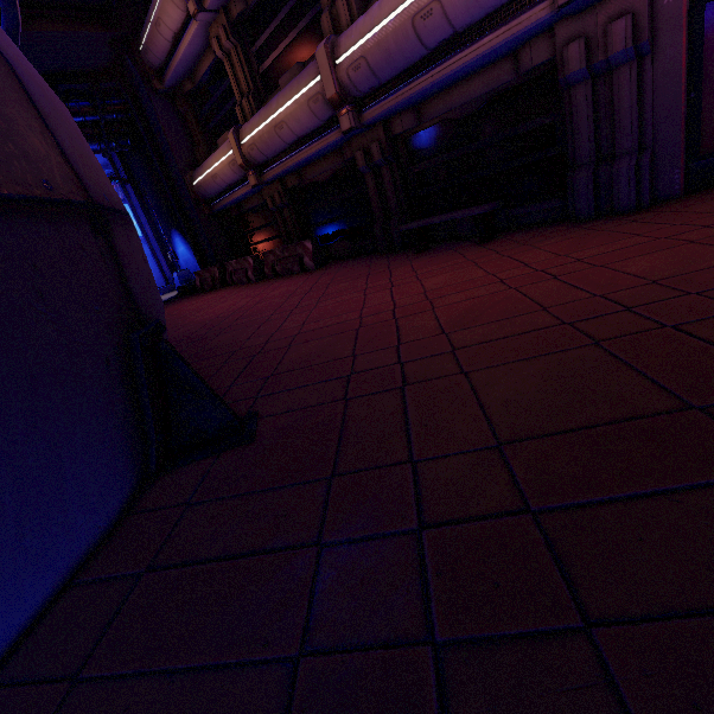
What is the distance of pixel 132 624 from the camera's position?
5.00 ft

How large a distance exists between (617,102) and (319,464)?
23.1 feet

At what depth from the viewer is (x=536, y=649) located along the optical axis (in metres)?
1.08

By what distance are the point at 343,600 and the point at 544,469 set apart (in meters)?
1.01

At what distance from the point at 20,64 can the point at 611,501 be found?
3.81m

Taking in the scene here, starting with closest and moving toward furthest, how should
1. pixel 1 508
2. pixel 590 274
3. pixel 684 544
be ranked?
pixel 684 544, pixel 1 508, pixel 590 274

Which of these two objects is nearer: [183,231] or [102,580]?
[102,580]

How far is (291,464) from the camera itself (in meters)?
2.27

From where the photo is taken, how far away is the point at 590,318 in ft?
9.74

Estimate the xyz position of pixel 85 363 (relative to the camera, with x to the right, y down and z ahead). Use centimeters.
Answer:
(-136, 3, 188)

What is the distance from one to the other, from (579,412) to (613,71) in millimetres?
6370

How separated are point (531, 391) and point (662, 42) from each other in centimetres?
640

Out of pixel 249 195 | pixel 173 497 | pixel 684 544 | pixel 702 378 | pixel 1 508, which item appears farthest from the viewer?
pixel 249 195

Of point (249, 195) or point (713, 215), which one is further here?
point (249, 195)

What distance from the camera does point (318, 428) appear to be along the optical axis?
8.44ft

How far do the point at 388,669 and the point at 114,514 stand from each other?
1.82 m

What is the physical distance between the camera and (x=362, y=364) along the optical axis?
3.41m

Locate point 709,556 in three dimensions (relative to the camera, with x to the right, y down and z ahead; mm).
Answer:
(1079, 613, 1178)

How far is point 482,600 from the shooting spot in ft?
4.06

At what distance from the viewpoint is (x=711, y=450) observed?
5.05ft

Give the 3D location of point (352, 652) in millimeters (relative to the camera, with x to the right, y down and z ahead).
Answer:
(-15, 941, 1197)

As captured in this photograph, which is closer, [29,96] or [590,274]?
[29,96]

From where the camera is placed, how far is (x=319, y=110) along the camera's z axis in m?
9.15
